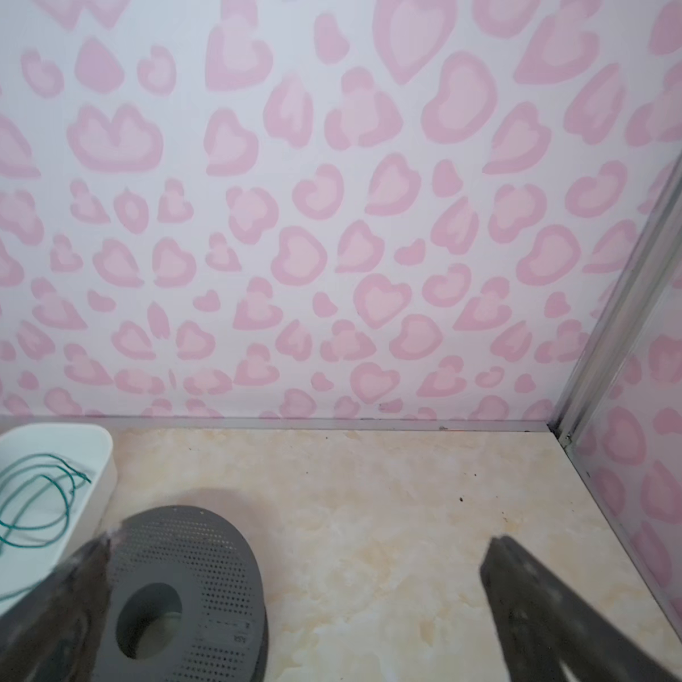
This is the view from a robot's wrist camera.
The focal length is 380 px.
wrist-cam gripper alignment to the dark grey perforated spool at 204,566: 0.086 meters to the left / 0.256 meters down
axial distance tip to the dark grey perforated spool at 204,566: 0.176 meters
